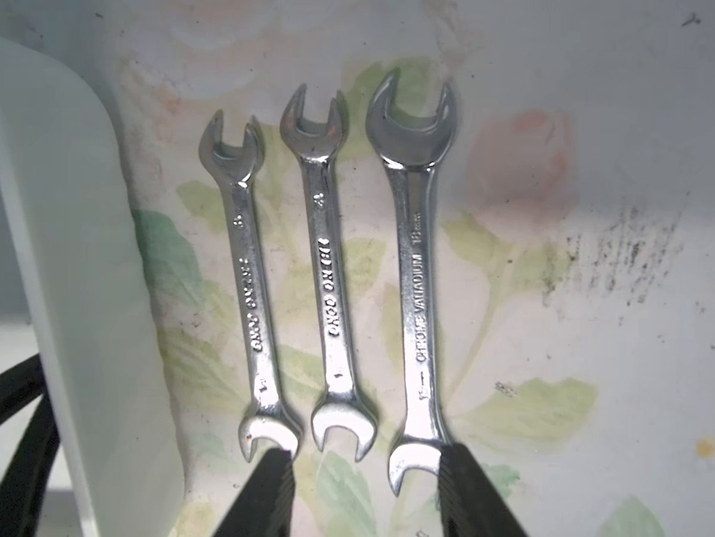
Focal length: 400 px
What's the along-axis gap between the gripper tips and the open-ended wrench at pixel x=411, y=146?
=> 0.099 m
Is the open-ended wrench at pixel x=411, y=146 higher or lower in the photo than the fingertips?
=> Higher
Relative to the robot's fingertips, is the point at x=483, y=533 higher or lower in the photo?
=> Lower
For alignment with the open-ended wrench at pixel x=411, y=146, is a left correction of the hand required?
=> No
